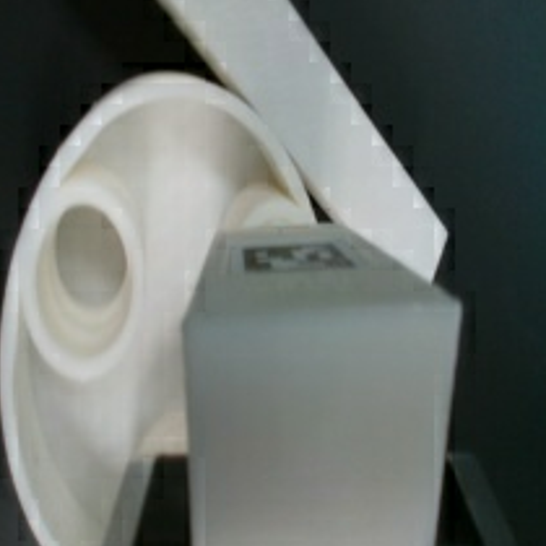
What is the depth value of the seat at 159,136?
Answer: 13.2 cm.
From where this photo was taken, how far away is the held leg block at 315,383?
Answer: 6.0 cm.
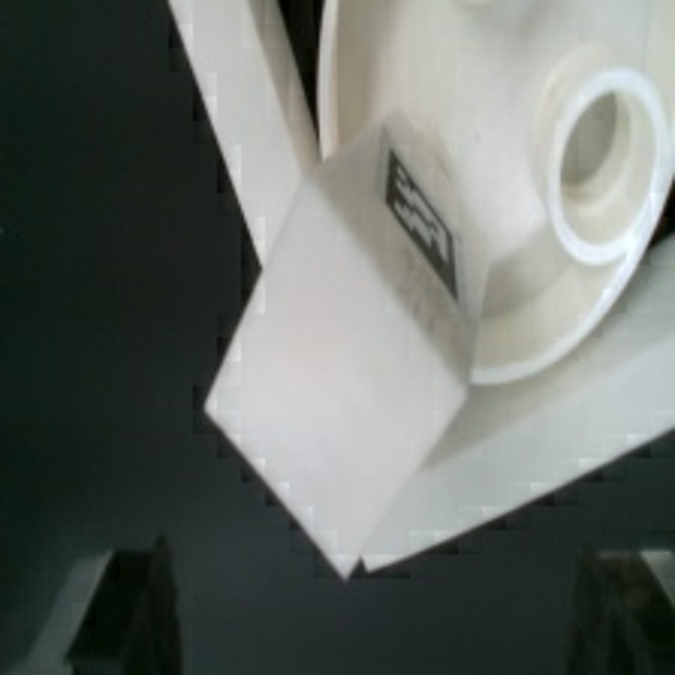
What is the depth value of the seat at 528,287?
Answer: 17.1 cm.
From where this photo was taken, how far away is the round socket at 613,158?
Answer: 15.6 cm.
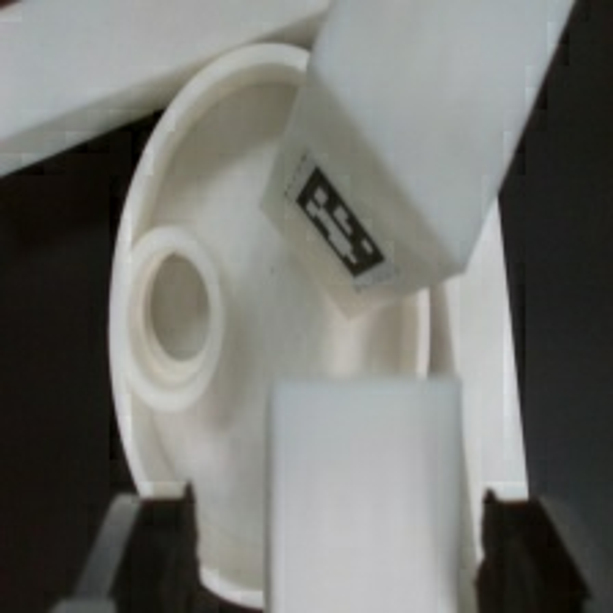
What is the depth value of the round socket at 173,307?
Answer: 15.3 cm.
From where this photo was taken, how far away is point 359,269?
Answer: 11.0 cm.
